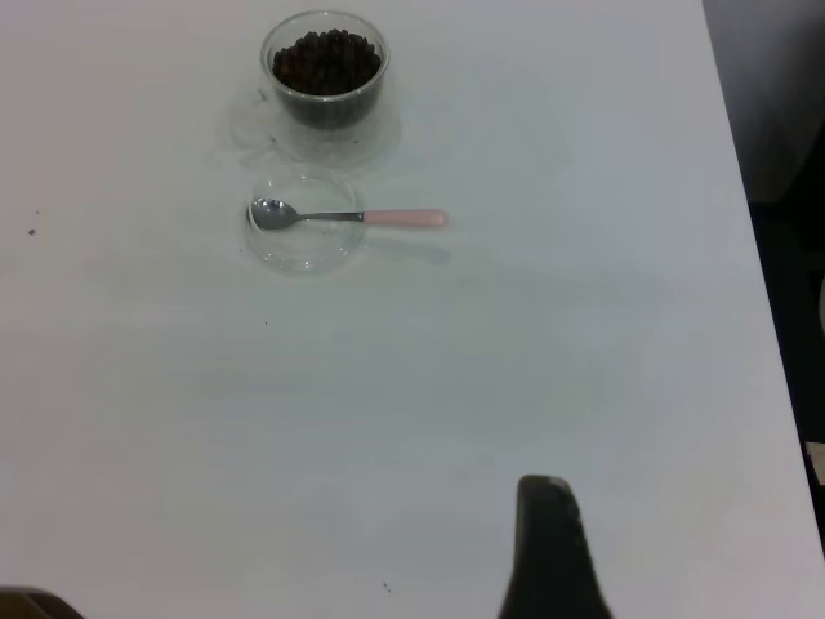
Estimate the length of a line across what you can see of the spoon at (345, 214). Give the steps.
Actual size ~ 14.1 cm
Endpoints: (248, 214), (446, 214)
Size in pixels = 446 - 248 = 198 px
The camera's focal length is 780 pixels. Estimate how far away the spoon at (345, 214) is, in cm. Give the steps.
Distance = focal length * actual size / size in pixels = 780 * 14.1 / 198 = 55.5 cm
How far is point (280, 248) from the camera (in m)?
0.55
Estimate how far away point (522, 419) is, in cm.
49.0
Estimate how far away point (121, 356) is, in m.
0.51
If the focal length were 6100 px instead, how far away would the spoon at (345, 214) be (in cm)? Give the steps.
Distance = focal length * actual size / size in pixels = 6100 * 14.1 / 198 = 434.4 cm
